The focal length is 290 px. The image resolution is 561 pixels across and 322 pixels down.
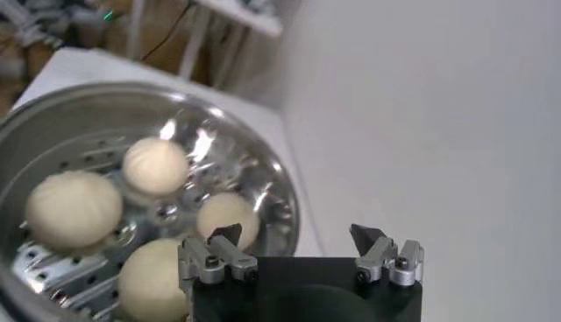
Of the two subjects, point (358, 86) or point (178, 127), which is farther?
point (358, 86)

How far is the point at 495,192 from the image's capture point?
0.361 m

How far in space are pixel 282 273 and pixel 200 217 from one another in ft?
0.703

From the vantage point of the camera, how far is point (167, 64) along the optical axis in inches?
76.04

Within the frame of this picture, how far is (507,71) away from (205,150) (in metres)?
0.435

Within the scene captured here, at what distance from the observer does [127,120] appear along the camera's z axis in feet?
1.265

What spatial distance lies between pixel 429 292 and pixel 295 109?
627 millimetres

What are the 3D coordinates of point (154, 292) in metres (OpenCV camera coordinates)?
(-0.109, 0.110, 0.240)

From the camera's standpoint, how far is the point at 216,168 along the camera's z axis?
1.406 ft

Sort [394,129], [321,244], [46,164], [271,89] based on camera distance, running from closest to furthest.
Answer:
[46,164] → [394,129] → [321,244] → [271,89]

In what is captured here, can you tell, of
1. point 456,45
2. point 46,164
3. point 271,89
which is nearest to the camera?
point 46,164

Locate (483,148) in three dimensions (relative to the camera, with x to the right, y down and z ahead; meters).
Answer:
(0.271, -0.019, 0.387)

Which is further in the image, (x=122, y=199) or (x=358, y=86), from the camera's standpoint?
(x=358, y=86)

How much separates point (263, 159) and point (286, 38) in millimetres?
848

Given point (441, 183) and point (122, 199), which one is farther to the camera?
point (441, 183)

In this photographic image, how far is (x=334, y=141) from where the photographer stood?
2.251ft

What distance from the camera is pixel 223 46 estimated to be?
1.713 metres

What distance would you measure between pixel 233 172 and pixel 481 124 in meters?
0.361

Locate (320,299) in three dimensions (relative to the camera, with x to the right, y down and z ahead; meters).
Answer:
(0.017, 0.062, 0.130)

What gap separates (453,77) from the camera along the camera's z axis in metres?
0.451

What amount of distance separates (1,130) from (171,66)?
1.880m

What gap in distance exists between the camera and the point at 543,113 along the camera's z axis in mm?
335

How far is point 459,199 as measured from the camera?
0.398 metres
